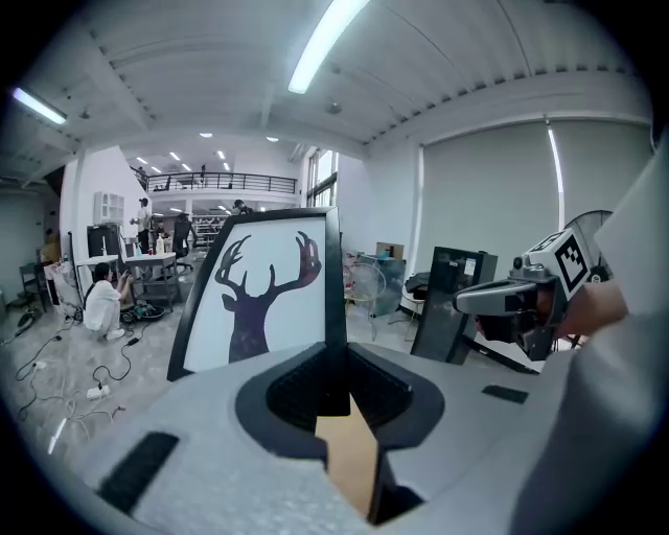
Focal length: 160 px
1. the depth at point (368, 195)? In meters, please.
The depth is 2.957 meters.
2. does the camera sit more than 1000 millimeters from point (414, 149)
Yes.
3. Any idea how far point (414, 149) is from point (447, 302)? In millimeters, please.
Around 2246 millimeters, point to point.
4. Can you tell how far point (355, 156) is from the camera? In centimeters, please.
It's roughly 275.4 centimeters from the lens.
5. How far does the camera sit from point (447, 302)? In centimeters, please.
Its depth is about 103.4 centimeters.
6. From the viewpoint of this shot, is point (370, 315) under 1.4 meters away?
No.
